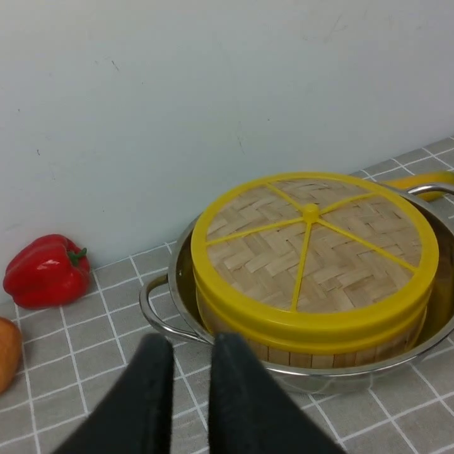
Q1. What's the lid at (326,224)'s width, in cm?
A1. ~20.9 cm

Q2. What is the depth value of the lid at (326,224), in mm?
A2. ~503 mm

